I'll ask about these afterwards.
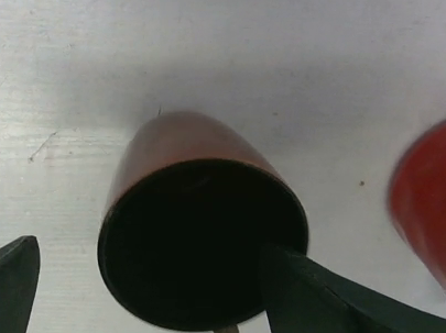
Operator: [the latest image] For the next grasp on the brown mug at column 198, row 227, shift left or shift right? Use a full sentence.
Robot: The lateral correction needed for the brown mug at column 198, row 227 is to the right.
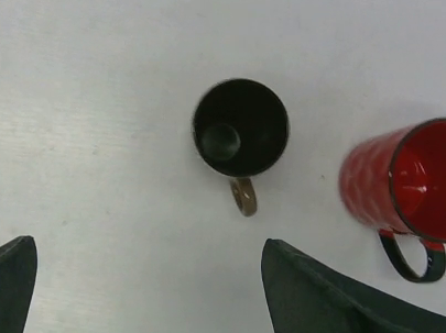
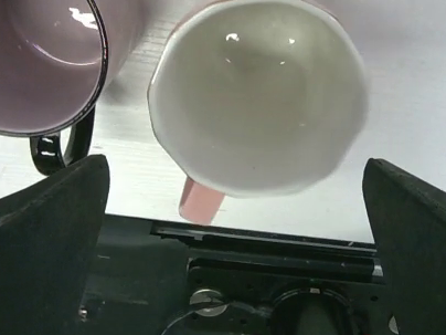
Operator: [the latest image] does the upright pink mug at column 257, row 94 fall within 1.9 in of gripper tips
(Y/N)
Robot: N
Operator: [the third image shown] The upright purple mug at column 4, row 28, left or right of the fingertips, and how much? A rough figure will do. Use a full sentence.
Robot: The lateral move that lines the hand up with the upright purple mug at column 4, row 28 is 5 in left.
